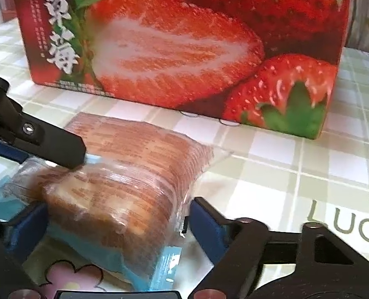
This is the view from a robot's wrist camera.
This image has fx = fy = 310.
What's the camera depth reading for point column 257, row 182? [m] Round it.

Approximately 0.22 metres.

Which is the more faraway one, the box at column 175, row 39 or point column 220, row 225?

The box at column 175, row 39, I'd say.

For this photo, is point column 84, row 160 or point column 132, row 204 closer to the camera?

Point column 132, row 204 sits closer.

Estimate the camera's range to point column 147, row 42. [m] Round it.

Approximately 0.25 metres.

Distance of point column 98, row 124 from the lens? [m] Round it.

Around 0.19 metres.

